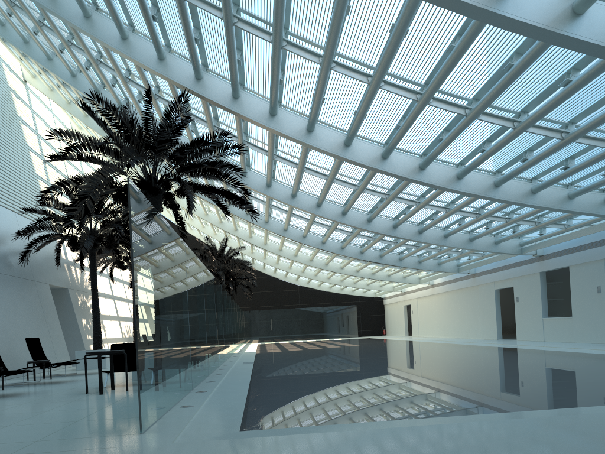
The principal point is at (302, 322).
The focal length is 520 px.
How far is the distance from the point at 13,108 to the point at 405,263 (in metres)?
18.2

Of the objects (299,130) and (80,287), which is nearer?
(299,130)

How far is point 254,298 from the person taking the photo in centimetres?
4296

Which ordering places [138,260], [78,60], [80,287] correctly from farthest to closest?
[80,287]
[78,60]
[138,260]

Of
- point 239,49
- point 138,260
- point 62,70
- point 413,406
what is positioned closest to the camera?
point 138,260

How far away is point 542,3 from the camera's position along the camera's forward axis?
20.8 feet

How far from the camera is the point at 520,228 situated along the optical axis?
17903mm

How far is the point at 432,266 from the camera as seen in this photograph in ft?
81.9

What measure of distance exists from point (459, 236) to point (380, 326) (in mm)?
25189

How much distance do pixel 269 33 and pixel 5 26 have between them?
44.7 ft

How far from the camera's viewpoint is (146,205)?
609 cm

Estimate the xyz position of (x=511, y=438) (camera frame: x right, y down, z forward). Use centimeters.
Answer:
(171, 95, 421)

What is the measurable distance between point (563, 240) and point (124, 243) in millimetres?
14971

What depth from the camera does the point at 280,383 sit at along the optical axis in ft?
32.7

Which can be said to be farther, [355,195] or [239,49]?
[355,195]

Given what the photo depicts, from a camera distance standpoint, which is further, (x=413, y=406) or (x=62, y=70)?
(x=62, y=70)

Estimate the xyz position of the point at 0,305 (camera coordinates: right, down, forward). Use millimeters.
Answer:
(-9034, -508, 15397)

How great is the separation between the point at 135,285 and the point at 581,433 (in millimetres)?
4386

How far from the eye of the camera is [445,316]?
1164 inches

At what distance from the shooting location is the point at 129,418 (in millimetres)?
6344

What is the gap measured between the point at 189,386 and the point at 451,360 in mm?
7387

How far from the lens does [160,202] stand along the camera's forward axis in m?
12.5

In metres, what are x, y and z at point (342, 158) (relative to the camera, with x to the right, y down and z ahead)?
(0.97, -3.97, 12.41)
